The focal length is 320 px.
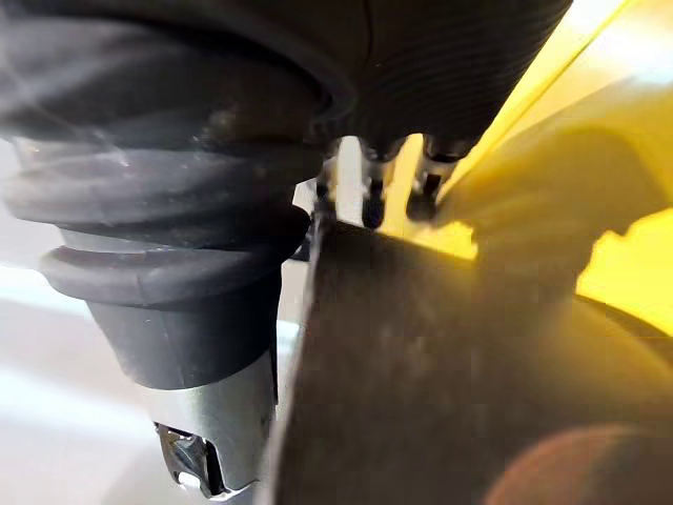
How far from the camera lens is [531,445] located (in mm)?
92

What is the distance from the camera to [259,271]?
0.064 metres

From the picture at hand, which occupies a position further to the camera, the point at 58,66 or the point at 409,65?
the point at 409,65

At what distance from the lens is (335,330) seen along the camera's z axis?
0.331ft

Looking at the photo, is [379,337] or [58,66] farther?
[379,337]

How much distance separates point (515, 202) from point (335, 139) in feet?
0.325

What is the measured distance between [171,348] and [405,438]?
0.066 metres

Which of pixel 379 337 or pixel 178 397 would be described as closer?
pixel 178 397

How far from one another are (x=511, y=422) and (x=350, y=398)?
50 millimetres

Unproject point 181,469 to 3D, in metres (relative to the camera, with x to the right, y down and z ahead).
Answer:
(-0.041, 0.057, 0.089)

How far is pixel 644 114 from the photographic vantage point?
140mm

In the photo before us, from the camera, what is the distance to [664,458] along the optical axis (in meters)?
0.092

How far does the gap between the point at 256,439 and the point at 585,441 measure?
0.098 metres

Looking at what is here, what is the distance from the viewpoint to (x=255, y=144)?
51mm

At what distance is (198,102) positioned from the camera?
42 mm

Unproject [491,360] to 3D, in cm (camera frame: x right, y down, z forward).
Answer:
(5.5, 3.2, 10.8)

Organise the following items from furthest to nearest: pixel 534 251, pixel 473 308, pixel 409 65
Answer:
pixel 534 251
pixel 473 308
pixel 409 65

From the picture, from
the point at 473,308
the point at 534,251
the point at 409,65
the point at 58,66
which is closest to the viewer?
the point at 58,66

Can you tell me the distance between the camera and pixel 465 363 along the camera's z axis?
105mm

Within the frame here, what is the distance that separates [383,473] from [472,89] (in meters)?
0.097

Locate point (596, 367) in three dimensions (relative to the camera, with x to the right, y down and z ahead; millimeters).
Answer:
(100, 38, 118)

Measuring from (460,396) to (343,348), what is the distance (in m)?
0.039

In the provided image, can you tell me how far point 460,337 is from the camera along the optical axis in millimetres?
111
